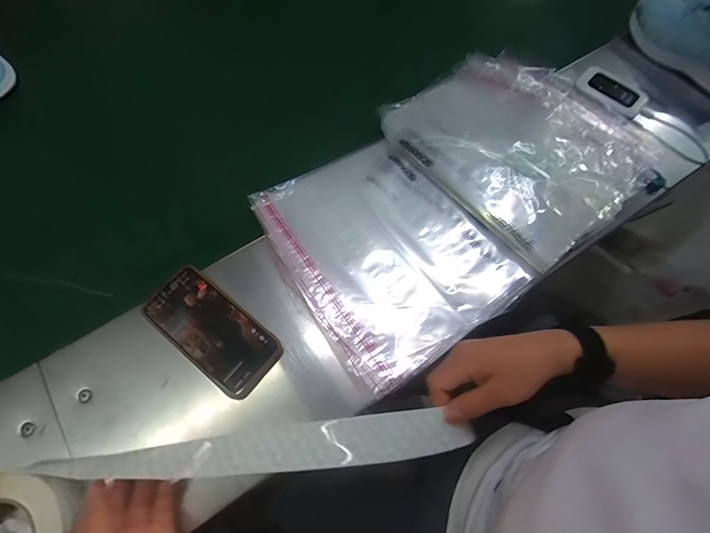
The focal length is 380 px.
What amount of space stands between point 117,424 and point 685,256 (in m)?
1.019

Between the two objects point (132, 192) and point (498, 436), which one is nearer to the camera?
point (498, 436)

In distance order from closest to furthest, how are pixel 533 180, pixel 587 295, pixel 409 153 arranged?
pixel 533 180 < pixel 409 153 < pixel 587 295

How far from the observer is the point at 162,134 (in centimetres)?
75.8

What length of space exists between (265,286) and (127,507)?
0.812ft

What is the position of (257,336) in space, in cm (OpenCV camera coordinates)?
(-10.8, 7.7, 42.2)

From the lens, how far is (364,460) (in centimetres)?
33.8

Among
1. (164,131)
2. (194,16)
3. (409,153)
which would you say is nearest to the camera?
(409,153)

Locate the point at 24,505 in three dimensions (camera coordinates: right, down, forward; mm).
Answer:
(-291, 209, 334)

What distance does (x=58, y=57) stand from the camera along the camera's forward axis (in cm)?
69.7

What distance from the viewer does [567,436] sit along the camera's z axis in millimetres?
261

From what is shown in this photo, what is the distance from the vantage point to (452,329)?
42.9 cm

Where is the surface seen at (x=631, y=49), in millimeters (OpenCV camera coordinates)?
(436, -342, 601)

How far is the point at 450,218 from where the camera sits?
0.483m

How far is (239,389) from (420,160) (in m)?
0.358

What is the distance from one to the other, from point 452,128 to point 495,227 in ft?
0.484

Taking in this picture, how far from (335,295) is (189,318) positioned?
0.166 metres

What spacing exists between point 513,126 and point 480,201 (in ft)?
0.435

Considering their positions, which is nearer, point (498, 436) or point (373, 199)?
point (498, 436)

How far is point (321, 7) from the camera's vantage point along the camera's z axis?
1.854ft

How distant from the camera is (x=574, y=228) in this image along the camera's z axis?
1.489 feet

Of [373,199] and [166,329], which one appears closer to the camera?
[166,329]

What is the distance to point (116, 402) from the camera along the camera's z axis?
0.409 meters
